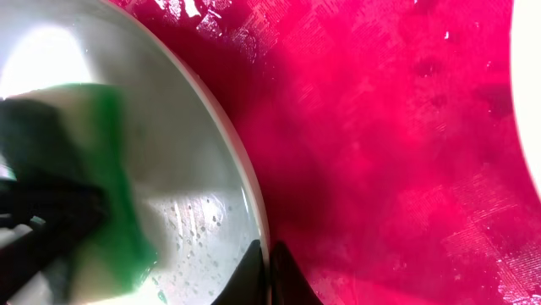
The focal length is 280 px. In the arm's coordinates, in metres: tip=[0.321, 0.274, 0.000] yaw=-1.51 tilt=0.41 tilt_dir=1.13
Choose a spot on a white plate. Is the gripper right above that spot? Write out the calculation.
White plate: pixel (72, 41)
Spot straight below the gripper: (275, 240)
Offset right in the image ≈ -0.086 m
Offset up in the image ≈ 0.073 m
Image right, in the arm's axes = (cos(yaw), sin(yaw)) = (cos(-1.51), sin(-1.51)) = (0.061, -0.998)
Image up, in the arm's axes = (-sin(yaw), cos(yaw)) = (0.998, 0.061)
Move = offset right · image right + offset up · image up = -0.086 · (0.061, -0.998) + 0.073 · (0.998, 0.061) = (0.068, 0.090) m
Target = tip + move = (0.321, 0.274) + (0.068, 0.090) = (0.389, 0.364) m
Length of the move = √(0.068² + 0.090²) = 0.113 m
Lined up (within 0.02 m)? 0.113 ≥ 0.02, so no
